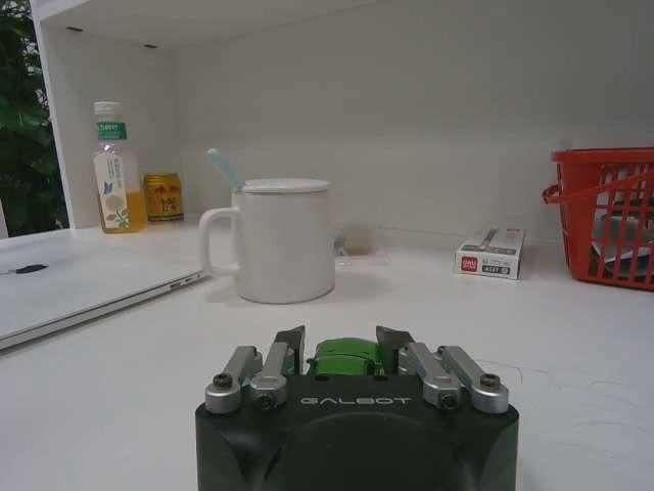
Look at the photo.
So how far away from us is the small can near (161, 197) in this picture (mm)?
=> 720 mm
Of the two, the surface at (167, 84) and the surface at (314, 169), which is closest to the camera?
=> The surface at (314, 169)
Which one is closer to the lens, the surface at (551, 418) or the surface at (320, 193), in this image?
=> The surface at (551, 418)
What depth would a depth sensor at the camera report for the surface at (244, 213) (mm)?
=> 327 mm
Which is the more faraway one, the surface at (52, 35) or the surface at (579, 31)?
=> The surface at (52, 35)
